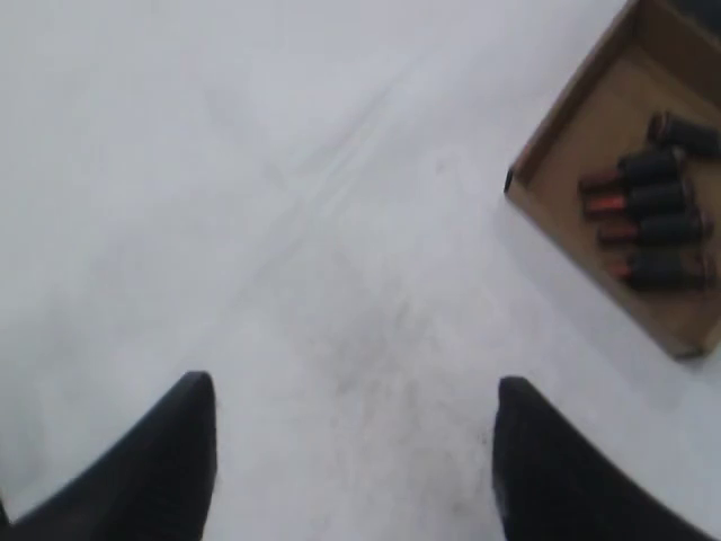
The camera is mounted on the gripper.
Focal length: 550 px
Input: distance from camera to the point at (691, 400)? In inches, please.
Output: 11.5 inches
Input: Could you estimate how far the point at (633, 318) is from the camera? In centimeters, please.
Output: 31.4 centimeters
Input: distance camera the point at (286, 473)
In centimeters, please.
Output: 33.8 centimeters
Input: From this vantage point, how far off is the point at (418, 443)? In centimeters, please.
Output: 32.5 centimeters
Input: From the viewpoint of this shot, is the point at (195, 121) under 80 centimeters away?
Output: yep
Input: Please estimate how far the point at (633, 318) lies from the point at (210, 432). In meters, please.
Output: 0.273 meters
